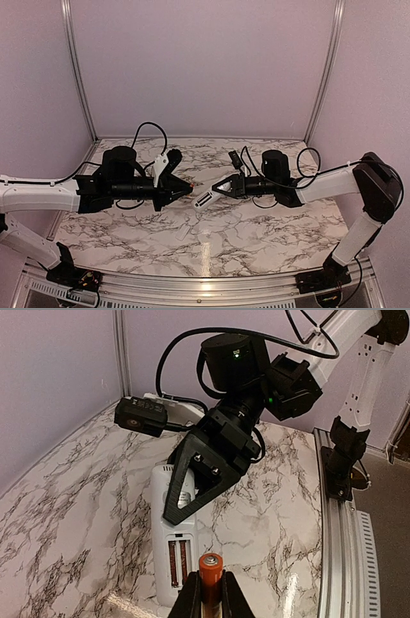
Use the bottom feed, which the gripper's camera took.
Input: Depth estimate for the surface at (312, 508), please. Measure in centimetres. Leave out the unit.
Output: 40.7
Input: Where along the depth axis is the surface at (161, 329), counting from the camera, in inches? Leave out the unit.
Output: 24.5
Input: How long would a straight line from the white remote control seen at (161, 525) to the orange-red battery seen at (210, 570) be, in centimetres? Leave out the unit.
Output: 11.7
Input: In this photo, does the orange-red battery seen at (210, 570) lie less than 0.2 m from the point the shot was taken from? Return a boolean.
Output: true
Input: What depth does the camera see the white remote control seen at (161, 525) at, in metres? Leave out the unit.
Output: 0.189
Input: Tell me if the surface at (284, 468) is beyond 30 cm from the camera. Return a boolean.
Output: true
